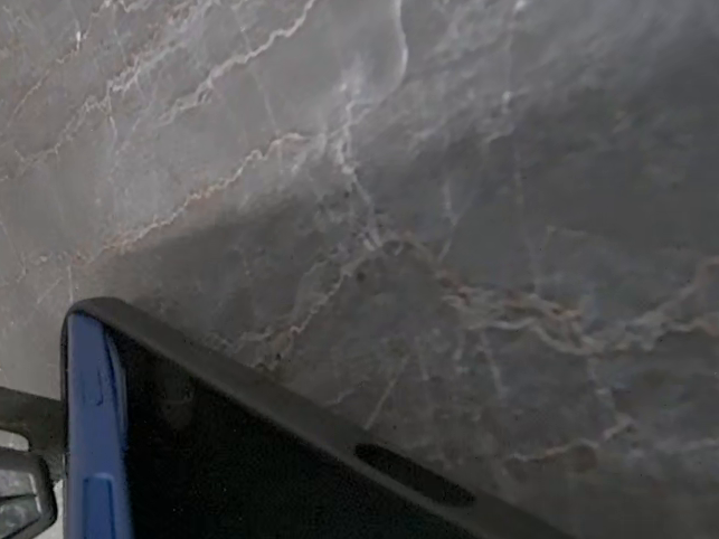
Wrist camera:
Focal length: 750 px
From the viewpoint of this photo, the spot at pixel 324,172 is 13.5 centimetres away.
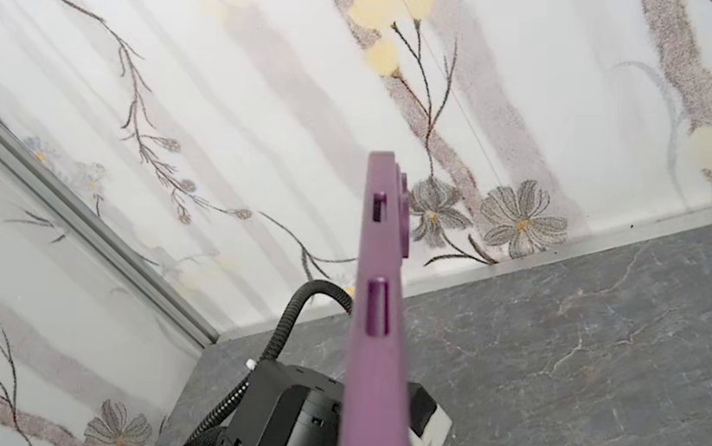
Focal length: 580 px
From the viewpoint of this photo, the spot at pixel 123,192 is 87.2 centimetres away.
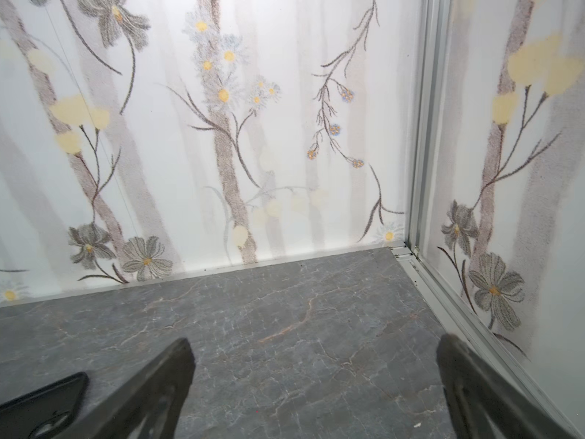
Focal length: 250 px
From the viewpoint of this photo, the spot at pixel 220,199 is 53.3 centimetres away.
